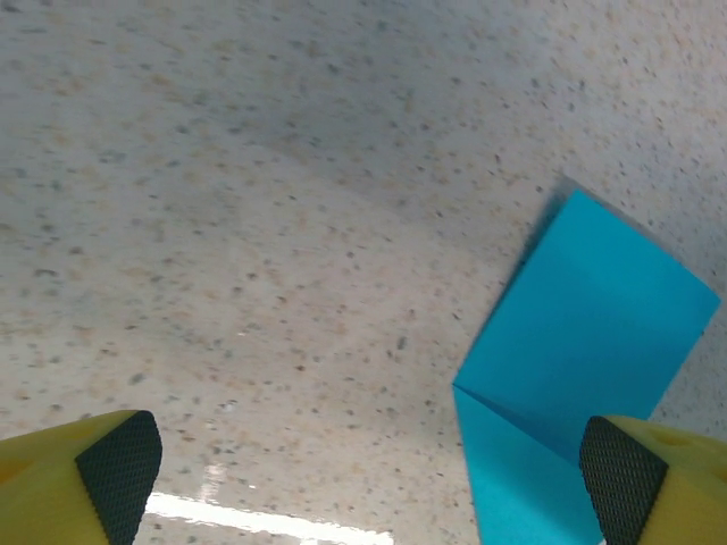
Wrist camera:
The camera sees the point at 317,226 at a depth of 16.0 centimeters.
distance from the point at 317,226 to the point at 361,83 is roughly 5.5 centimeters
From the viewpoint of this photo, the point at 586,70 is 19.8 centimeters away.
